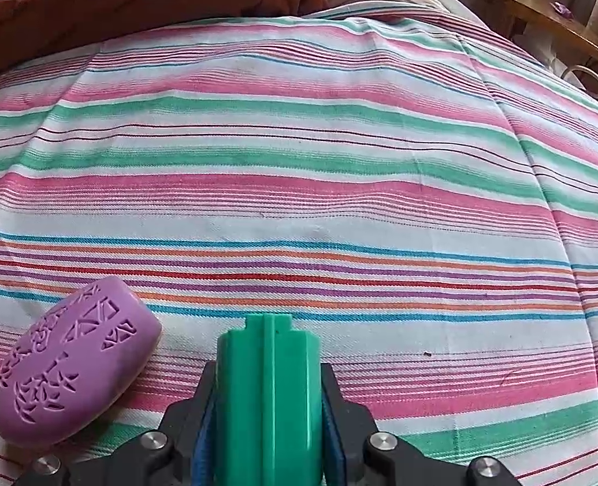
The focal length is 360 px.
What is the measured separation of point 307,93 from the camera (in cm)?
21.0

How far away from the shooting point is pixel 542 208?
0.184 m

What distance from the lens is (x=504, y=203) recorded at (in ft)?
0.593

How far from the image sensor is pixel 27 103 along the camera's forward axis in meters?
0.195

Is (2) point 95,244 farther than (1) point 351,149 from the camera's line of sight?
No

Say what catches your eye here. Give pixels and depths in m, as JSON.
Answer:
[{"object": "green ribbed cylinder", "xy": [266, 395], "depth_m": 0.080}]

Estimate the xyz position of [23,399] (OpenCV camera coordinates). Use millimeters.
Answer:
(-85, 47, 78)

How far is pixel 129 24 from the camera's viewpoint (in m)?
0.242

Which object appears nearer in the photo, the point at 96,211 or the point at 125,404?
the point at 125,404

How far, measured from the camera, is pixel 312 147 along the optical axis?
0.602 feet

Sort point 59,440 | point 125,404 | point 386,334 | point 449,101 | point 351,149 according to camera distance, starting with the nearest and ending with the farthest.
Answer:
point 59,440
point 125,404
point 386,334
point 351,149
point 449,101

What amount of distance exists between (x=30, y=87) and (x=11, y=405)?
256 millimetres

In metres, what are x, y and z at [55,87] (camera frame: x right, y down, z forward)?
(-0.180, -0.125, 0.204)

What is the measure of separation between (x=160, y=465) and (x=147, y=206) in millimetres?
118

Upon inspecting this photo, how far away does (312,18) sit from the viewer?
1.000 ft

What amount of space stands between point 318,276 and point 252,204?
0.045m

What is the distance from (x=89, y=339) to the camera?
93mm

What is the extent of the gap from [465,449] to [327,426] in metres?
0.070
